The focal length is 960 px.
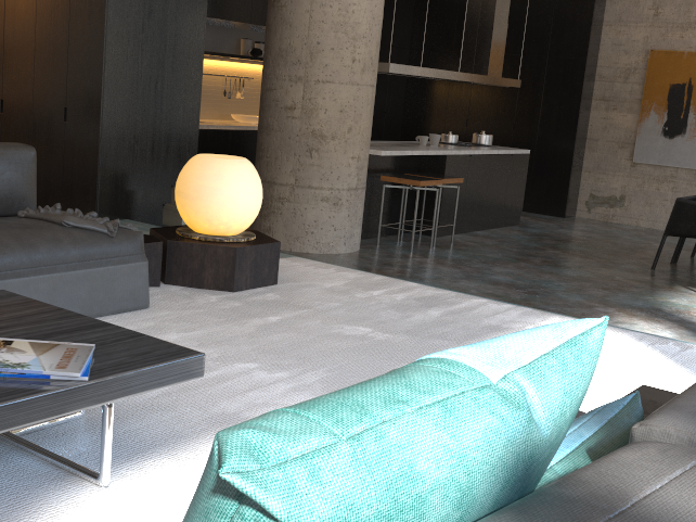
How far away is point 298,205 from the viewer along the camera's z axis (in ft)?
28.8

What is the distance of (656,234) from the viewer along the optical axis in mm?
12676

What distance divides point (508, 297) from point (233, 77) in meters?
6.60

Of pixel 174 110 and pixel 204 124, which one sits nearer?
pixel 174 110

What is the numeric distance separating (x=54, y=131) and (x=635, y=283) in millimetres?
5285

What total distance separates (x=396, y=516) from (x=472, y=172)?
1032cm

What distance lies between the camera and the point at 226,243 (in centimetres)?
483

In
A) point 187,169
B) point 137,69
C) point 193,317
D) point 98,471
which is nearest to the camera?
point 98,471

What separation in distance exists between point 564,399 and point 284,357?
110 inches

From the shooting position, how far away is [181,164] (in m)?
7.22

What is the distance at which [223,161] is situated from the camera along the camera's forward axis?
191 inches

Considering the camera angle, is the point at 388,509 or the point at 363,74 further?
the point at 363,74

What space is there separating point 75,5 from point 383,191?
3.94 metres

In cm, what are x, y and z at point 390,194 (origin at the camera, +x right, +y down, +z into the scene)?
(45, -70, 1026)

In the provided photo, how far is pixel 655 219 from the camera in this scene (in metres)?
13.3

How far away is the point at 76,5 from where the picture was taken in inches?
256

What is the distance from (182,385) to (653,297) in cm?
592

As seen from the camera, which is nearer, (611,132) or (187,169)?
(187,169)

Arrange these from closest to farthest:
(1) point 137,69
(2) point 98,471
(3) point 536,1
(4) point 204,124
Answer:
(2) point 98,471 < (1) point 137,69 < (4) point 204,124 < (3) point 536,1

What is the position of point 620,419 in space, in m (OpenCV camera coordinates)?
(0.42, 0.25, 1.53)

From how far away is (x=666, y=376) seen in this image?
4077 millimetres

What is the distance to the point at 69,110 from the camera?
6.64 meters

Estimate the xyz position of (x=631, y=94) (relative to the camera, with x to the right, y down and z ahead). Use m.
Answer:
(3.82, -2.25, 13.34)
